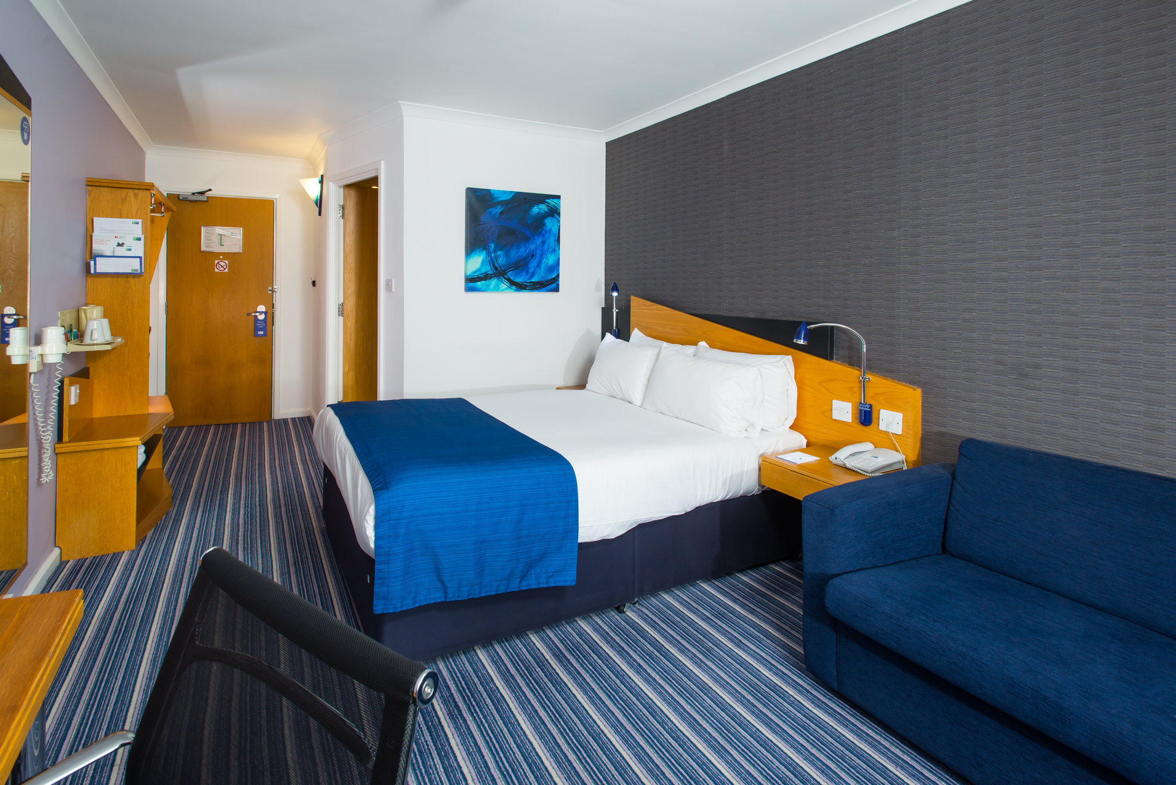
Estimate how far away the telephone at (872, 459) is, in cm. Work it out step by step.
Opposite edges: (839, 449), (903, 468)
Real span across the line of sight ≈ 26.6 cm
Apparent span = √((903 - 839)² + (468 - 449)²) = 67 px
Focal length ≈ 560 px
Distance from the camera = focal length · real span / apparent span = 560 · 26.6 / 67 = 222.3 cm
